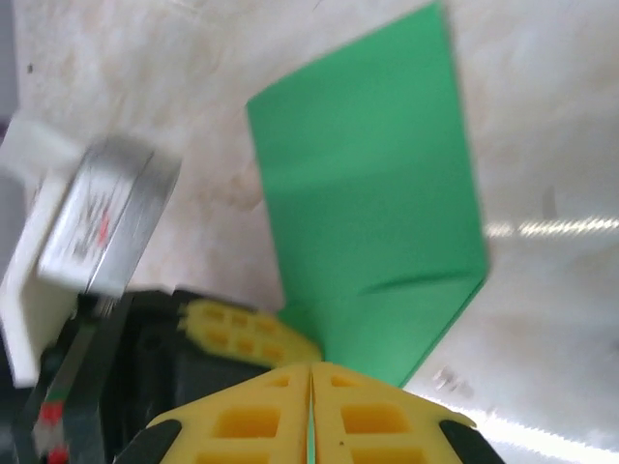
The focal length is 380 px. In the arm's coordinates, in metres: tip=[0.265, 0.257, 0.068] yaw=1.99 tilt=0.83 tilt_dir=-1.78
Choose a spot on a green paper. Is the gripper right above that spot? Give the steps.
Green paper: pixel (362, 152)
Where the gripper would land: (421, 332)
Gap right in the image ≈ -0.024 m
Gap up in the image ≈ 0.069 m
Image right, in the arm's axes = (cos(yaw), sin(yaw)) = (cos(1.99), sin(1.99)) = (-0.407, 0.913)
Image up, in the arm's axes = (-sin(yaw), cos(yaw)) = (-0.913, -0.407)
Move = gap right · image right + gap up · image up = -0.024 · (-0.407, 0.913) + 0.069 · (-0.913, -0.407) = (-0.053, -0.050) m
Target = tip + move = (0.265, 0.257) + (-0.053, -0.050) = (0.212, 0.207) m
Distance to move = √((-0.053)² + (-0.050)²) = 0.073 m
Lined up (within 0.02 m)? 0.073 ≥ 0.02, so no
